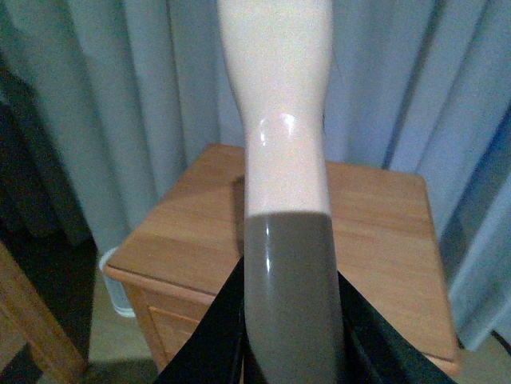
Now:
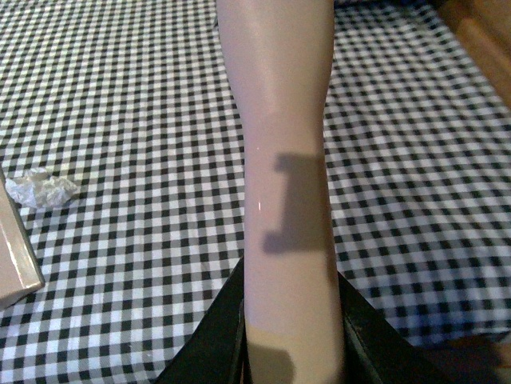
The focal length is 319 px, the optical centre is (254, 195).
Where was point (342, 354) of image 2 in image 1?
on the gripper
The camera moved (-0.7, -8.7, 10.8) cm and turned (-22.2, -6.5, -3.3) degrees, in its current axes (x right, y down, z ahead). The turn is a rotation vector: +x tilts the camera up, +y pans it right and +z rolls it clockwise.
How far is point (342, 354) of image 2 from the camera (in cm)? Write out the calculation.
Same point in image 1: it moves with the camera, so can't triangulate
Estimated depth ~ 7.3 cm
